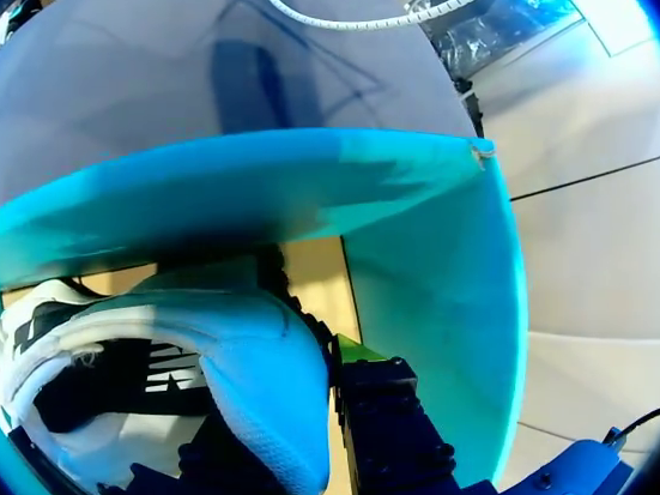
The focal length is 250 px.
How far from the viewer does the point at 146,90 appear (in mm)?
151

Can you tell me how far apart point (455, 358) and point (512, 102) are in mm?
1709

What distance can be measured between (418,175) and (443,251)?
39mm

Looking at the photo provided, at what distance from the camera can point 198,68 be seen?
0.554 feet

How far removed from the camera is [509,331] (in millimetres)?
69

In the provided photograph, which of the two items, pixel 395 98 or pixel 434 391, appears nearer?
pixel 434 391

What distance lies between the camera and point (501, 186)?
0.066 meters

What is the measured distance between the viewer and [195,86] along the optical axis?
168mm

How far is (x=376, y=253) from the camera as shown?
0.488ft

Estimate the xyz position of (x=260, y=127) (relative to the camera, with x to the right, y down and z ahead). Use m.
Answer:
(-0.056, -0.097, 0.184)

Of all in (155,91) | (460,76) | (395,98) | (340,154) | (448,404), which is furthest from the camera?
(460,76)

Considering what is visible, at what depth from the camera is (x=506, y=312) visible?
0.070 metres

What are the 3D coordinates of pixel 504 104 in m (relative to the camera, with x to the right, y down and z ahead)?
(1.115, -0.873, 1.118)

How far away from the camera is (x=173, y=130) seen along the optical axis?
0.526 feet

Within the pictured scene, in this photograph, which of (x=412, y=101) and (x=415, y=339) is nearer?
(x=415, y=339)

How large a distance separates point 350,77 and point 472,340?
25.5 cm

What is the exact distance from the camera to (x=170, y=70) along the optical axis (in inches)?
6.28

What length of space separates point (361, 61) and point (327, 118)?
10.4 centimetres

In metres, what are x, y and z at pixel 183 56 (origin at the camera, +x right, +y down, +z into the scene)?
(-0.141, -0.186, 0.164)

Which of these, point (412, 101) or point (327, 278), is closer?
point (327, 278)

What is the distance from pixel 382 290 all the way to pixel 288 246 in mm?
73

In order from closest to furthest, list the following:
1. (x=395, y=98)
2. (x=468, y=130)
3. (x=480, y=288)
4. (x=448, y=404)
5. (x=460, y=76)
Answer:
1. (x=480, y=288)
2. (x=448, y=404)
3. (x=395, y=98)
4. (x=468, y=130)
5. (x=460, y=76)

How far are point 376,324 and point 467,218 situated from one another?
107 mm
